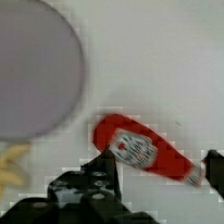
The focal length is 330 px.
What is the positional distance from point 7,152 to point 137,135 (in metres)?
0.226

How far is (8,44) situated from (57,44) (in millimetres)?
80

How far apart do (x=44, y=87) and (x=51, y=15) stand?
0.398 ft

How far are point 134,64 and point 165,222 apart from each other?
28.0 cm

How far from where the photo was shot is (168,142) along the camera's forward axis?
0.591 meters

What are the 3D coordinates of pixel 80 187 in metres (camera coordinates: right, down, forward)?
(-0.012, 0.027, 0.122)

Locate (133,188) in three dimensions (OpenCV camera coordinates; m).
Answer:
(0.037, 0.133, 0.589)

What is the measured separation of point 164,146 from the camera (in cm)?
56.6

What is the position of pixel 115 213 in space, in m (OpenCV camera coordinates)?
(0.001, 0.030, 0.099)

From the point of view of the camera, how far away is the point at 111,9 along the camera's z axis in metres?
0.588

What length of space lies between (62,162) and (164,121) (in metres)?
0.193

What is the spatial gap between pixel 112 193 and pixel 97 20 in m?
0.508

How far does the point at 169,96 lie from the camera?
59.6 centimetres

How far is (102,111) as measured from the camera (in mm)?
588

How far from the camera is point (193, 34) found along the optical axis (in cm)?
60.0

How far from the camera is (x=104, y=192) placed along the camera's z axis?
0.374 ft

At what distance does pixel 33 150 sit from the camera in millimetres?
582

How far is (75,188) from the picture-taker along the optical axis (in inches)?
4.82
